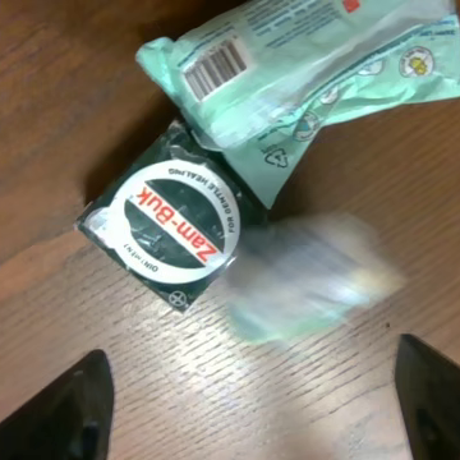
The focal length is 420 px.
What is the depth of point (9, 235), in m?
0.196
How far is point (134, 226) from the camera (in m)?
0.167
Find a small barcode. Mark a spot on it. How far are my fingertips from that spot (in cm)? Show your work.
Where the fingertips would meet: pixel (242, 380), depth: about 9.5 cm
Small barcode: pixel (219, 65), depth: about 15.4 cm
Forward = object depth - fingertip depth = 15.4 - 9.5 = 5.9 cm
Right of the fingertips: about -0.9 cm
Down from the fingertips: about -9.5 cm
Distance = sqrt(forward^2 + right^2 + down^2) = sqrt(5.9^2 + (-0.9)^2 + (-9.5)^2) = 11.2 cm
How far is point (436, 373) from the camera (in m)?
0.076
